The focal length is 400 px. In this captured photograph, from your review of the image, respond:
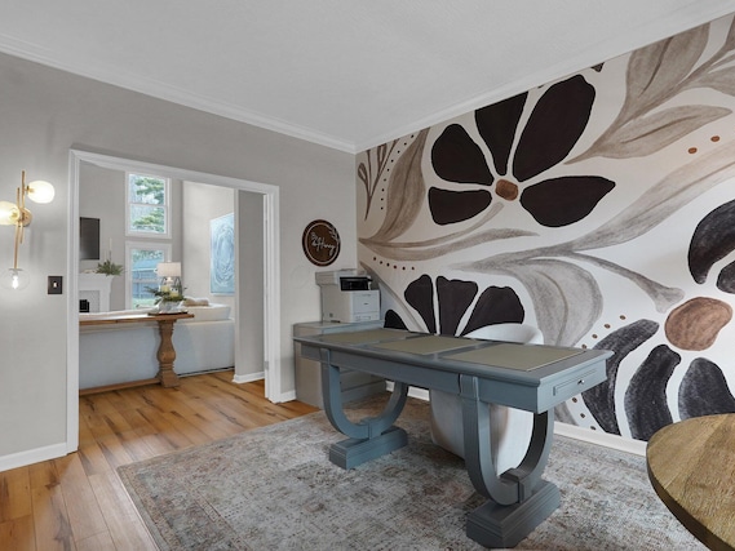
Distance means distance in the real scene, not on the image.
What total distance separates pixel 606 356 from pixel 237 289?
3598mm

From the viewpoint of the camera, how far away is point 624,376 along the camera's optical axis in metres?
2.47

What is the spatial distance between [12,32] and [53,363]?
78.6 inches

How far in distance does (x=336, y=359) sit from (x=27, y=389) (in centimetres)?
192

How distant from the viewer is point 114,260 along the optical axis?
780cm

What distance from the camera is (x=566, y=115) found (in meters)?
2.72

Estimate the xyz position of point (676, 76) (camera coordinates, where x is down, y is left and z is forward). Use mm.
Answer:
(-1147, -1780, 2279)

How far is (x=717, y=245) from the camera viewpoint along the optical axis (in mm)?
2136

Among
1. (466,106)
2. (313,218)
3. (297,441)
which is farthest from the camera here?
(313,218)

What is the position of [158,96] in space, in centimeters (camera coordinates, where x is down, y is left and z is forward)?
(-134, 156, 299)

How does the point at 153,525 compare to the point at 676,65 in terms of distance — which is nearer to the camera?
the point at 153,525

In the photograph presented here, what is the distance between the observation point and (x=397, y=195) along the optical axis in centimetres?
387

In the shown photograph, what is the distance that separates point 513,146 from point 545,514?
94.6 inches

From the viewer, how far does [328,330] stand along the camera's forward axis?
3.44m

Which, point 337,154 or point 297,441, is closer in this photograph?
point 297,441

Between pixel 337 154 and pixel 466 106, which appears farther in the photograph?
pixel 337 154

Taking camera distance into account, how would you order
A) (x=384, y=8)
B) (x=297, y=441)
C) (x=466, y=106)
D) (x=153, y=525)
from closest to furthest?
(x=153, y=525) < (x=384, y=8) < (x=297, y=441) < (x=466, y=106)

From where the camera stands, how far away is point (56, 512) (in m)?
1.91

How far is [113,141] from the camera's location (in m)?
2.79

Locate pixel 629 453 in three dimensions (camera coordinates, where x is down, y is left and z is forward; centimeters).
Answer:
(109, -160, 241)

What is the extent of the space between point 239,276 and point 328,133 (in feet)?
5.85

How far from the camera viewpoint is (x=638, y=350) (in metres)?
2.42

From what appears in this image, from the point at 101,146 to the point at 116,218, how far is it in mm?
6005
